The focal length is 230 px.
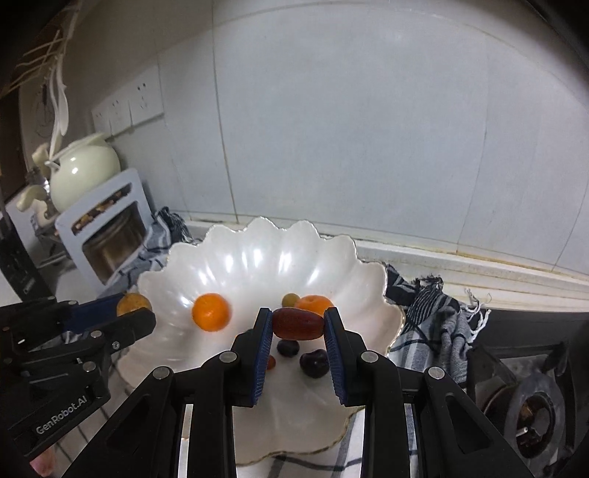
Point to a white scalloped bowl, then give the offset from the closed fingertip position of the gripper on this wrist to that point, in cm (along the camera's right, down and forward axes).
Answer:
[258, 257], offset (-5.5, -2.9, 17.4)

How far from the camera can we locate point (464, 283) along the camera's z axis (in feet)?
0.913

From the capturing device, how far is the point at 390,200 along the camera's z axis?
26.5cm

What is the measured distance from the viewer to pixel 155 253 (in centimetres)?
33.7

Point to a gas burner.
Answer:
[530, 416]

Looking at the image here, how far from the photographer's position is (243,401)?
0.214 ft

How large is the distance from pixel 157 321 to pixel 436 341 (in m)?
0.315

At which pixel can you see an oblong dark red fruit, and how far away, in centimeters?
(298, 324), 11.6 centimeters

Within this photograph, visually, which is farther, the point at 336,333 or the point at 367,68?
the point at 367,68

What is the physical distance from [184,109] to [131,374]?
336 millimetres

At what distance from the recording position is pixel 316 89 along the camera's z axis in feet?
0.669

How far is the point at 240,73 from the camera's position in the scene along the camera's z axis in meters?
0.207

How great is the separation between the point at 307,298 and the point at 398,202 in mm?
164

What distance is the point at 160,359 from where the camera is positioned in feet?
0.608

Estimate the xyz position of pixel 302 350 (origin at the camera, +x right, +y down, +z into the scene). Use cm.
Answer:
(0.5, 10.2, 22.1)

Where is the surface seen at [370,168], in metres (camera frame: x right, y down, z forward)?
(0.087, -0.100, 0.247)

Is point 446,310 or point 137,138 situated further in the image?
point 137,138

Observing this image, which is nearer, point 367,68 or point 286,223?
point 367,68

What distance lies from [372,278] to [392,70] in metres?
0.230

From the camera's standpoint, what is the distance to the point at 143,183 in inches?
14.18
